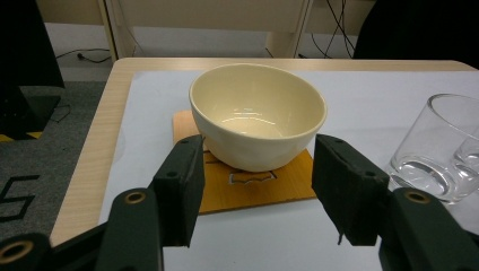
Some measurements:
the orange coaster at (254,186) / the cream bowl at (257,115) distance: 88mm
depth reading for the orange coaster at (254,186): 221mm
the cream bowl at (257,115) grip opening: 107mm
